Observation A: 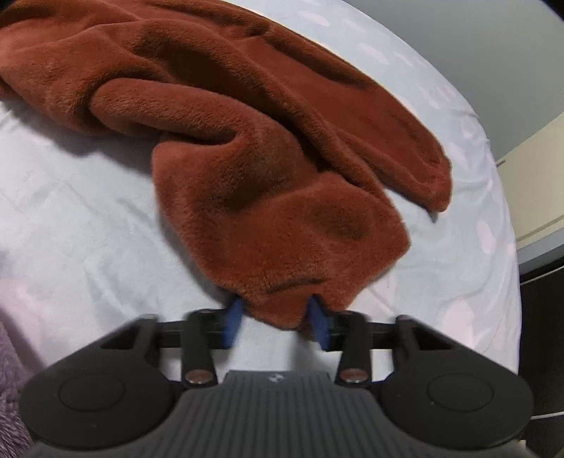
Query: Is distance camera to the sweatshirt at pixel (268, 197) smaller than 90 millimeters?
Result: no
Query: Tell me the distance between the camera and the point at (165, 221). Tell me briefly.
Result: Estimated at 150 millimeters.
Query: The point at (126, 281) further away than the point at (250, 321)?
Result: no
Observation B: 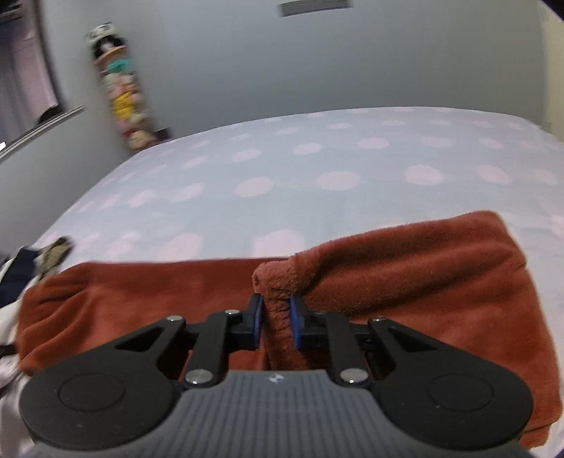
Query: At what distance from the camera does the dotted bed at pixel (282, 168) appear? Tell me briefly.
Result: Around 445 millimeters.
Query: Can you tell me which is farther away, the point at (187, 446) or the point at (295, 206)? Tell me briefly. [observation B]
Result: The point at (295, 206) sits farther back.
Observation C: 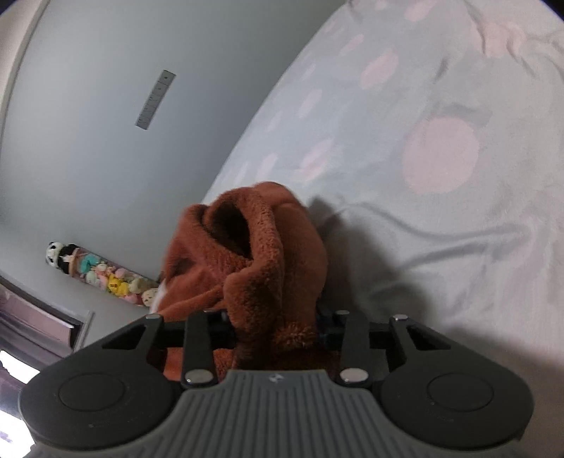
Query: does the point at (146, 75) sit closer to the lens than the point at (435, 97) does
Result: no
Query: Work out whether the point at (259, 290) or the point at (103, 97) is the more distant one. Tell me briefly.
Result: Probably the point at (103, 97).
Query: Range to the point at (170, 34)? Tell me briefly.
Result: About 1092 millimeters.
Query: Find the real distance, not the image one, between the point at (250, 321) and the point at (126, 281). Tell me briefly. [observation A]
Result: They're about 76 millimeters apart.
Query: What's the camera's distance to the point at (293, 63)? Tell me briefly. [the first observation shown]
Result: 235 millimeters from the camera.
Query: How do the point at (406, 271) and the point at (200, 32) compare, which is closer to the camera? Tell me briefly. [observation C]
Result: The point at (406, 271) is closer to the camera.
